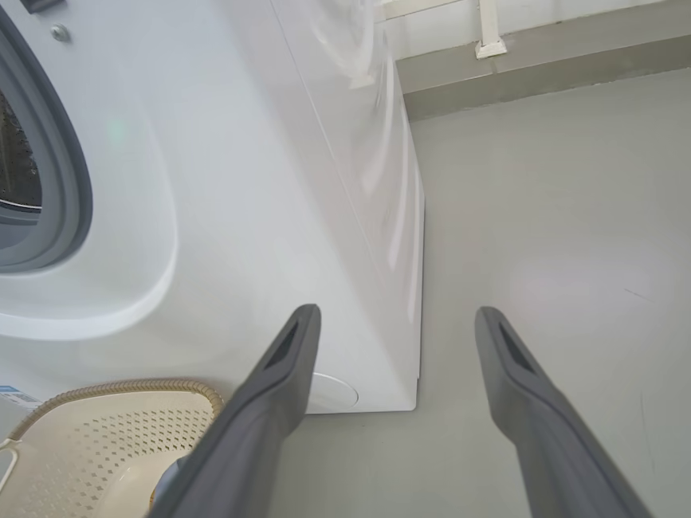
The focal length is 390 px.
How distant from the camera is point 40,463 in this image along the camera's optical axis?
463mm

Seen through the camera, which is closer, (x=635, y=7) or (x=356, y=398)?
(x=356, y=398)

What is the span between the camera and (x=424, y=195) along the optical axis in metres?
0.709

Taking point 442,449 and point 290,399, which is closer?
point 290,399

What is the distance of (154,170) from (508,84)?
2.780ft

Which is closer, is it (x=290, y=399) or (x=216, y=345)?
(x=290, y=399)

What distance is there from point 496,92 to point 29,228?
88.0 centimetres

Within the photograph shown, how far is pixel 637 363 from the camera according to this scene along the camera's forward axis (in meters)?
0.390

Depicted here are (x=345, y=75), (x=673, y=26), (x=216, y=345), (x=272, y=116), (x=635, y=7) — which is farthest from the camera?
(x=635, y=7)

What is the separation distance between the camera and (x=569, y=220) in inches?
22.26

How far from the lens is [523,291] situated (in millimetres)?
508

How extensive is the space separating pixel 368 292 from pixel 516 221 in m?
0.398

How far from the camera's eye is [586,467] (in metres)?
0.057

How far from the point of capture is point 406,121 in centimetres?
59.0

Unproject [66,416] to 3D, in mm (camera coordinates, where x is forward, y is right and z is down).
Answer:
(475, -319, 181)

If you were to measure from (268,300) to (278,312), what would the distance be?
0.015 meters

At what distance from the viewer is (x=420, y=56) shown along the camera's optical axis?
1.033 meters

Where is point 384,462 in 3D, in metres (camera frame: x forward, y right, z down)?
(0.420, 0.043, 0.220)

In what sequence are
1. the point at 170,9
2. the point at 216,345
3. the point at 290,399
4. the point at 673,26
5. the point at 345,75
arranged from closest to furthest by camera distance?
the point at 290,399 < the point at 170,9 < the point at 345,75 < the point at 216,345 < the point at 673,26

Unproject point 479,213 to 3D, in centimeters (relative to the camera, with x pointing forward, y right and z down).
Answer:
(64.4, 22.8, -7.7)

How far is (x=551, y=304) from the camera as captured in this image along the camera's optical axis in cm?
47.9

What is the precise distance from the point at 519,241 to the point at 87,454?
2.097 ft

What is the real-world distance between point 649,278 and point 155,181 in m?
0.542
